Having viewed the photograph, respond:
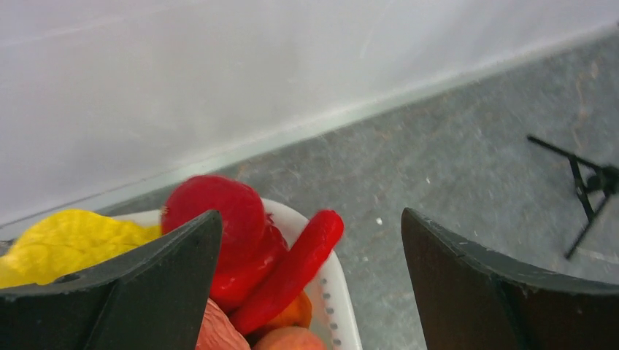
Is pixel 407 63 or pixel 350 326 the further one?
pixel 407 63

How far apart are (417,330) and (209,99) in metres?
0.370

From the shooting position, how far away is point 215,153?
1.468 ft

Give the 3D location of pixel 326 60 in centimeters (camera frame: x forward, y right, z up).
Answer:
(37.1, 1.4, 13.6)

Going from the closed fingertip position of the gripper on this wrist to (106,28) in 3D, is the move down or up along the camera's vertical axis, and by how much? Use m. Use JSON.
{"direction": "up", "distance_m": 0.127}

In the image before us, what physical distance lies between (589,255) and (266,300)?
0.462 m

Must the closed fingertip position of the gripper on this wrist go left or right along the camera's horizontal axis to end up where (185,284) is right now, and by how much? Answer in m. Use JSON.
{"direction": "left", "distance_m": 0.041}

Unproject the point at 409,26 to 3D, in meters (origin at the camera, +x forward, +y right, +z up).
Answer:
(0.377, 0.114, 0.180)

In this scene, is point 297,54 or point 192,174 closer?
point 297,54

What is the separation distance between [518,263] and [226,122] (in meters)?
0.372

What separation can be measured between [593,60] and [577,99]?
103 mm

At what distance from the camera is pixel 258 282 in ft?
0.845

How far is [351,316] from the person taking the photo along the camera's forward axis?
249 millimetres

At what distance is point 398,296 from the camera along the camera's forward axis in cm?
39.8

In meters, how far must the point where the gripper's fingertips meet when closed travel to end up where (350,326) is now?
0.142

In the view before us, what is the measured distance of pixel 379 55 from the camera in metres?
0.404

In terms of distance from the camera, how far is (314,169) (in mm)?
452

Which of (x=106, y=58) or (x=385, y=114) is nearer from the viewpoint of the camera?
(x=106, y=58)

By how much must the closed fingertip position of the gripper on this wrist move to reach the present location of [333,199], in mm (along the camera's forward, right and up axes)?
(289, 28, -14)

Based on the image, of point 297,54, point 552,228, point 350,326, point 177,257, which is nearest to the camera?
point 177,257

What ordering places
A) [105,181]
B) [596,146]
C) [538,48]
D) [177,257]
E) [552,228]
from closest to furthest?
[177,257], [105,181], [552,228], [596,146], [538,48]

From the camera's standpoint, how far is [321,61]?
37.0 cm

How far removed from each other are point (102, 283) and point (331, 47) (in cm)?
33.9

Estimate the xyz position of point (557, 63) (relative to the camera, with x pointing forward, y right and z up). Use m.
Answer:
(0.561, 0.436, 0.203)

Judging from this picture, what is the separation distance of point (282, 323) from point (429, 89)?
1.394 ft

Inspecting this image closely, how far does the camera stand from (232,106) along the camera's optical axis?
379 mm

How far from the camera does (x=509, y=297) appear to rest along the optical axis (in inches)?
2.61
